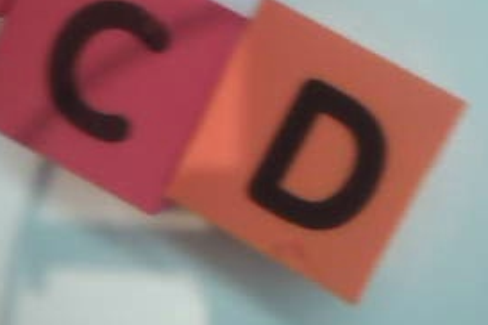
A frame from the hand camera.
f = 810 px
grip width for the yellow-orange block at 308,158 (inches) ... 1.9
